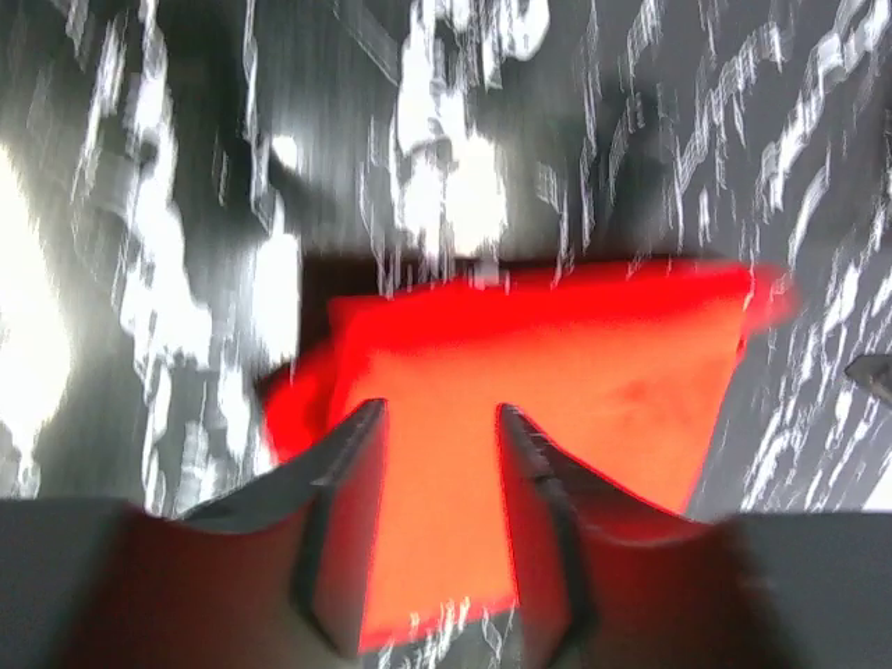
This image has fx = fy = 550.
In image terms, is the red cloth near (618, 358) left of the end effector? no
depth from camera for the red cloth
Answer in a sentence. In camera coordinates, the red cloth has a depth of 25.6 centimetres.
